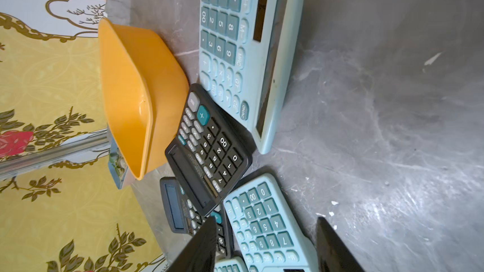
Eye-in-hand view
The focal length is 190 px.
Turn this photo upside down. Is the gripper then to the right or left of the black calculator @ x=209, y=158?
Left

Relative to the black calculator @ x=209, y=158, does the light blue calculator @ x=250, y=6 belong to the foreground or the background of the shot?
The foreground

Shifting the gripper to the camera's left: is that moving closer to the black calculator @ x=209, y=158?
Yes

